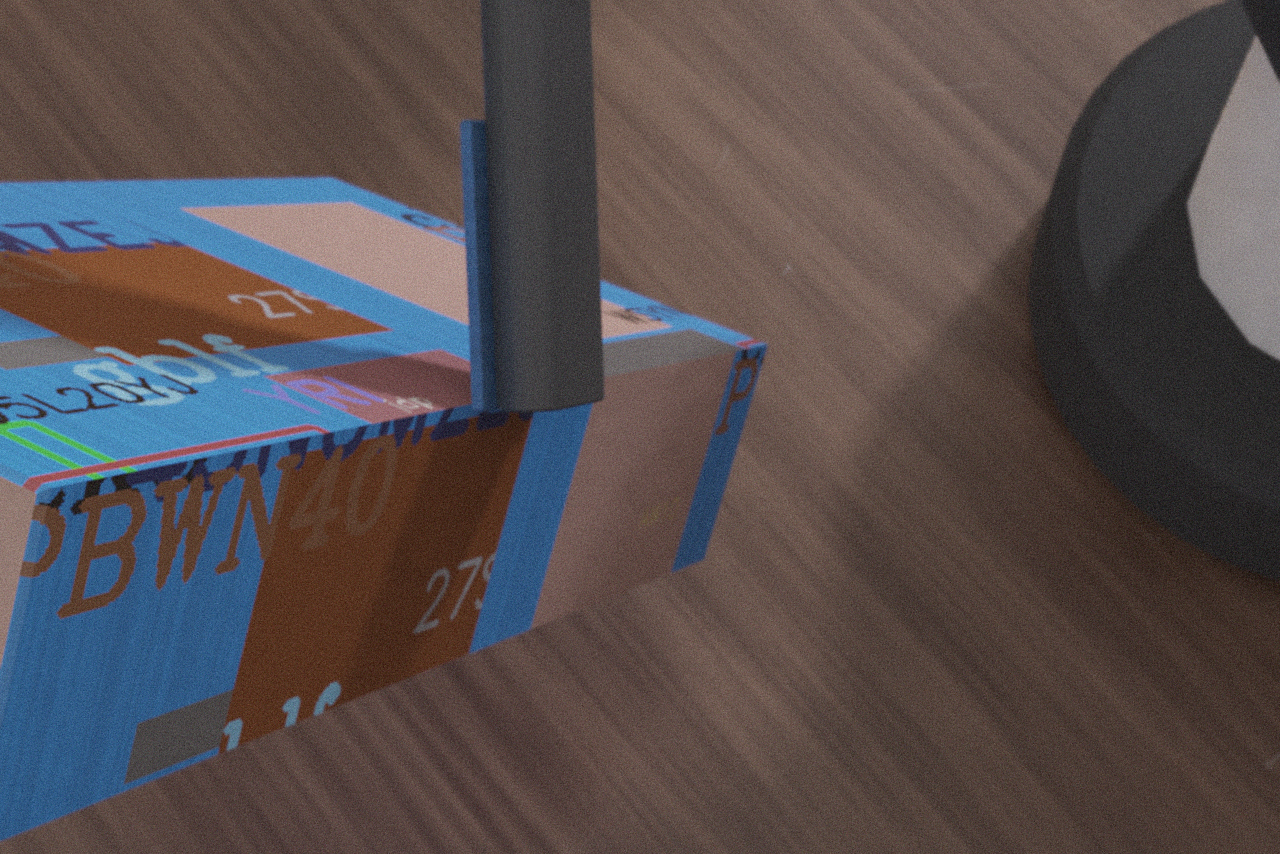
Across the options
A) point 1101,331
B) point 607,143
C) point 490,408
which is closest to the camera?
point 490,408

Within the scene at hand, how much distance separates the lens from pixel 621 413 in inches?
11.59

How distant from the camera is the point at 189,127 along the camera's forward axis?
43.9cm

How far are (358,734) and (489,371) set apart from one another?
0.478 ft

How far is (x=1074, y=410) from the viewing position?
397mm

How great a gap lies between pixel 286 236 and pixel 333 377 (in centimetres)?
7.1

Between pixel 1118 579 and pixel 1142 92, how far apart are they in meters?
0.092

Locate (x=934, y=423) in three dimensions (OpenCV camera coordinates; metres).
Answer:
(0.057, -0.001, 0.408)

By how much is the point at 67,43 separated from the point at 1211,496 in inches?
9.99

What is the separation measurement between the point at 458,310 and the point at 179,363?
68 mm

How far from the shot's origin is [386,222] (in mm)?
345

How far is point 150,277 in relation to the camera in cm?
27.0

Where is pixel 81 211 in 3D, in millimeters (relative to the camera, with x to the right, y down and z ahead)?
(-78, -30, 295)

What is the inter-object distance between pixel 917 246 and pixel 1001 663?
89 millimetres

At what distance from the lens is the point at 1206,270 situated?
379mm

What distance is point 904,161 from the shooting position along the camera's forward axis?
43.4 centimetres

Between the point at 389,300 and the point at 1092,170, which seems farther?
the point at 1092,170

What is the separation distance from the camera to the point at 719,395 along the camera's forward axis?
1.064 feet

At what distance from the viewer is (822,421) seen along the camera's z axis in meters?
0.409

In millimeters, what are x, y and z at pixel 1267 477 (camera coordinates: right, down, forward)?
(109, 9, 366)

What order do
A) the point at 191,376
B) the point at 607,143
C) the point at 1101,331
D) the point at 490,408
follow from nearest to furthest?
the point at 191,376 < the point at 490,408 < the point at 1101,331 < the point at 607,143

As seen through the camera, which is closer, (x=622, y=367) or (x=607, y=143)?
(x=622, y=367)

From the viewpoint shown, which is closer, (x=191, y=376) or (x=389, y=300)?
(x=191, y=376)
